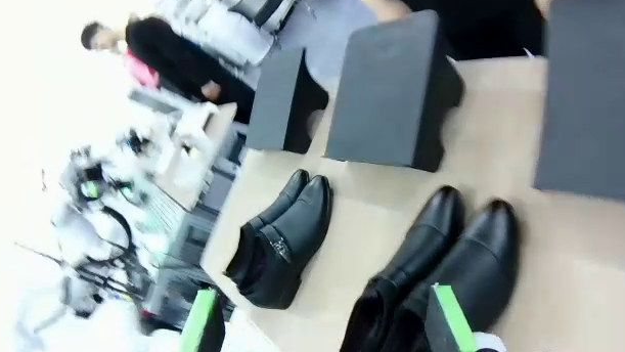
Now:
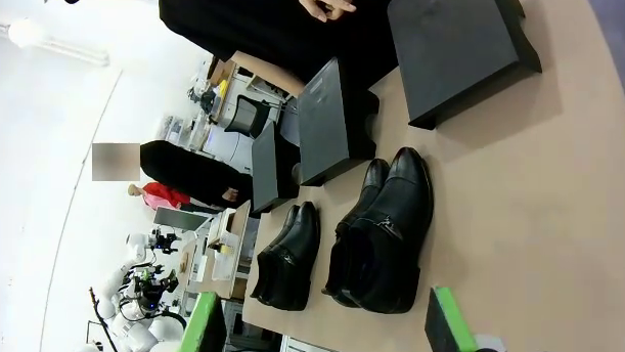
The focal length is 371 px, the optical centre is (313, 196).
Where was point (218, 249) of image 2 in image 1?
[187, 150]
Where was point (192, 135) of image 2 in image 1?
[191, 4]
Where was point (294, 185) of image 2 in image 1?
[304, 137]
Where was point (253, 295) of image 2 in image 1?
[227, 272]
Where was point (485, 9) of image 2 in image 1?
out of view
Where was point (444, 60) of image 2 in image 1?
[621, 136]
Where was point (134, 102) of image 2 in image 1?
out of view
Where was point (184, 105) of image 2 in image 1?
out of view
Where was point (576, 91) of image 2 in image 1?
out of view
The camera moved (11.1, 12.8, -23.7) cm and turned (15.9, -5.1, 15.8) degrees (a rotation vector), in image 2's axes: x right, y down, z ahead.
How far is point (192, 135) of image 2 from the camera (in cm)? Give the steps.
Same point in image 1: (191, 4)
Lens distortion: too large to triangulate
Depth by eye ≈ 558.5 cm
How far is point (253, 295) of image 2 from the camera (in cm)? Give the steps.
Same point in image 1: (227, 272)
Lens distortion: small
Corrected for the turn = (227, 272) rotated by (-15.9, 5.1, -15.8) degrees = (295, 405)
Disparity in y = 405 − 295 = 110 px
Pixels from centre = 405 − 196 = 209 px
Depth = (focal length × move down − pixels from centre × move ahead) ÷ disparity = (371 × 12.8 − 209 × (-23.7)) ÷ 110 = (4748.8 − (-4953.3)) ÷ 110 = 9702.1 ÷ 110 = 88.2 cm
